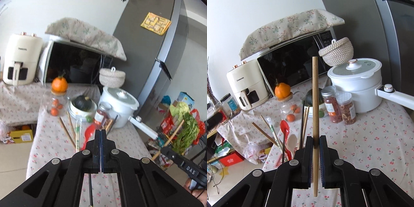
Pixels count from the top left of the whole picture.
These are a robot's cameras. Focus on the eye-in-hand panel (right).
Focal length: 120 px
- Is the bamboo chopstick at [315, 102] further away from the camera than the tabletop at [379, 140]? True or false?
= false
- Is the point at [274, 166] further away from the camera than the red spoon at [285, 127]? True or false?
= true
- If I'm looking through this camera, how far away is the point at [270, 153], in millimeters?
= 466
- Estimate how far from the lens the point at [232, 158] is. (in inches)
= 34.0
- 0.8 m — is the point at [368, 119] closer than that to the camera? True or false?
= true
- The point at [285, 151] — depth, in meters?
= 0.322
